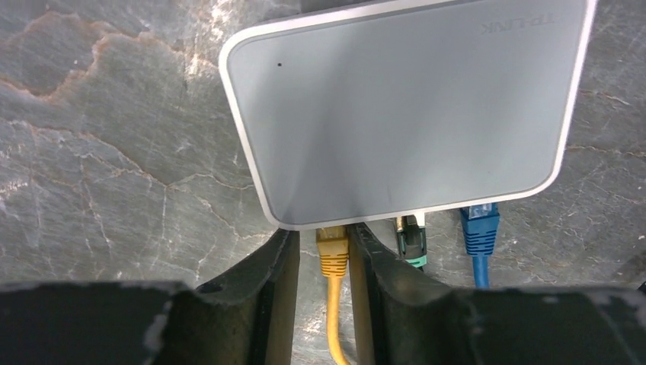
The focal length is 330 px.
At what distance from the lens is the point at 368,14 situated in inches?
3.41

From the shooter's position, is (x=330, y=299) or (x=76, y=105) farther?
(x=330, y=299)

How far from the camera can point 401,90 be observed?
0.315 ft

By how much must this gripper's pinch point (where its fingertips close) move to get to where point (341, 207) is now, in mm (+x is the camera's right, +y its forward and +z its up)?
(7, -32, 10)

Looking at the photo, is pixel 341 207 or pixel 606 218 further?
pixel 606 218

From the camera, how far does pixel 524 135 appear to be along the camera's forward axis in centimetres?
10.4

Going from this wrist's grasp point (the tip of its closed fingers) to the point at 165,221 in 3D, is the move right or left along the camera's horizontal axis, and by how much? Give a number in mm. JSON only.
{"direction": "left", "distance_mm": 71}

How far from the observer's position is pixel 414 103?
0.322 feet

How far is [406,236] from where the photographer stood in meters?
0.138

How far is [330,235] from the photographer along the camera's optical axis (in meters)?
0.134

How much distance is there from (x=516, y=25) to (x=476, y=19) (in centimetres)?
1.1

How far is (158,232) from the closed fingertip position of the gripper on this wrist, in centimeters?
7.7

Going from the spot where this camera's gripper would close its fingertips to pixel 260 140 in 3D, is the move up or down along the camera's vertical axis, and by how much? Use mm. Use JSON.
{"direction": "up", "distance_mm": 32}

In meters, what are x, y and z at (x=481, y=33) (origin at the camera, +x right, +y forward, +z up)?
(0.041, 0.088, 0.041)

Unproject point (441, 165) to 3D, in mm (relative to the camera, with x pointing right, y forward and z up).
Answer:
(37, 109, 6)

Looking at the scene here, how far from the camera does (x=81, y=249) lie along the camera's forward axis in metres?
0.156

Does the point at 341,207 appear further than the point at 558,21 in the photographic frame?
Yes

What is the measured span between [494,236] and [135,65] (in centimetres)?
15.3

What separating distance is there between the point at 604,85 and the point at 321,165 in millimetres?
110

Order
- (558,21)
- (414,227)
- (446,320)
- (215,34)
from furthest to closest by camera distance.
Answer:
(414,227) → (215,34) → (558,21) → (446,320)

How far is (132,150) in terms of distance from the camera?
0.129m

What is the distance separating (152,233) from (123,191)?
24mm

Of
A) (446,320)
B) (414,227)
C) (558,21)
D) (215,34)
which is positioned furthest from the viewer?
(414,227)

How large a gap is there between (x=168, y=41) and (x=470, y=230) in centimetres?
13.3

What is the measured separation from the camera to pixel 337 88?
9.6cm

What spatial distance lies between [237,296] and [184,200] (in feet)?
0.296

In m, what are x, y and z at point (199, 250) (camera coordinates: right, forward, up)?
(-0.062, 0.159, -0.032)
